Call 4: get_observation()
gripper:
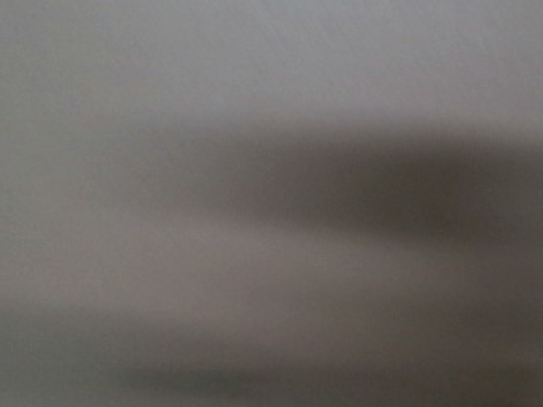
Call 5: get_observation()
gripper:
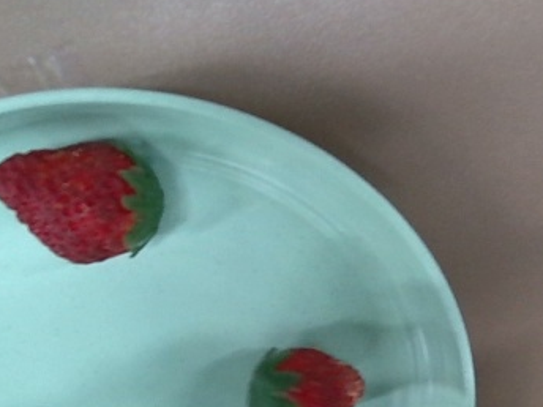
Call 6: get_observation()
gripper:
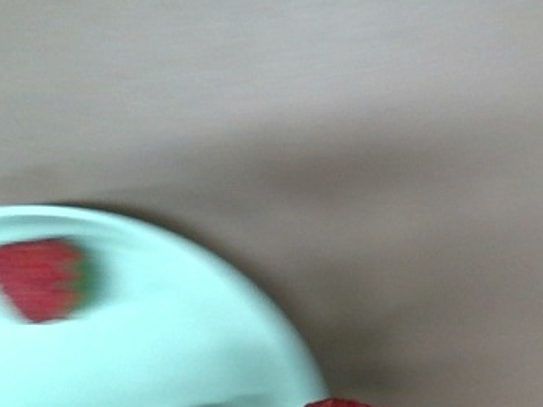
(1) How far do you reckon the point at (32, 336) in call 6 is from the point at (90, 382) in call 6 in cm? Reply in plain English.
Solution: approx 2.9 cm
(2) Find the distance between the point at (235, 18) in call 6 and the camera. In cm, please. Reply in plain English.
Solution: Approximately 23.4 cm.
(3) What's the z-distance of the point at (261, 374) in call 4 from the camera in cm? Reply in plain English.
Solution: Its depth is about 23.2 cm.
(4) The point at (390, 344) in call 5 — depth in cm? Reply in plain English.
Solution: Roughly 19.2 cm from the viewpoint.
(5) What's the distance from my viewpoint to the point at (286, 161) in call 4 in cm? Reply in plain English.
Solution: 21.3 cm, roughly.
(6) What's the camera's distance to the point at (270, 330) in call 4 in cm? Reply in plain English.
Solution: Its depth is about 22.8 cm.
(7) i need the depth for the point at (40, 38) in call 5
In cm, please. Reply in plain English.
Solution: Roughly 18.1 cm from the viewpoint.
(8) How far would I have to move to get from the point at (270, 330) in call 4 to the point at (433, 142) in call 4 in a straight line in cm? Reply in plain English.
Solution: My estimate is 9.1 cm.
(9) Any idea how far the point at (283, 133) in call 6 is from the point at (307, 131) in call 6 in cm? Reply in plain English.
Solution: Around 0.9 cm, point to point.
